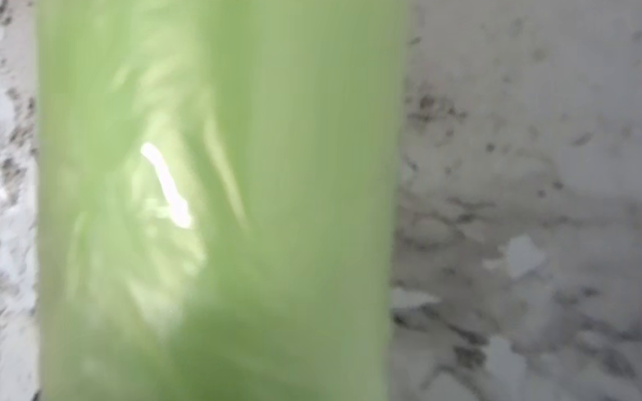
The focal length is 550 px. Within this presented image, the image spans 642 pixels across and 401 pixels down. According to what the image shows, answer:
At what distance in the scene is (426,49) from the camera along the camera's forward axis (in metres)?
0.101

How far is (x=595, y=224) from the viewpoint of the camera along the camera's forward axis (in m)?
0.110

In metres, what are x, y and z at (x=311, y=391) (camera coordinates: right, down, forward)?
(-0.002, 0.018, 0.065)

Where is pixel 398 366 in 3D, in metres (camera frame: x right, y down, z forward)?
(0.013, 0.028, 0.121)

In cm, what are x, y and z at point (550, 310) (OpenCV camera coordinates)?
(3.8, 1.6, 11.6)

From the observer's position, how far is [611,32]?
0.100 meters

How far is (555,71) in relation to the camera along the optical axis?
10.2 cm

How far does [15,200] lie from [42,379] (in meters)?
0.060

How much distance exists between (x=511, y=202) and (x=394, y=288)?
0.083 feet

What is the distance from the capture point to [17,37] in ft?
0.327

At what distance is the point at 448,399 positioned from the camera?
12.2 centimetres

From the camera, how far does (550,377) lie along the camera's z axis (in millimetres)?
120

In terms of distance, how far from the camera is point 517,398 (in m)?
0.122

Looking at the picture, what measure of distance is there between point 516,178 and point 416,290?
26 millimetres

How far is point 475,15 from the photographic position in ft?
0.324
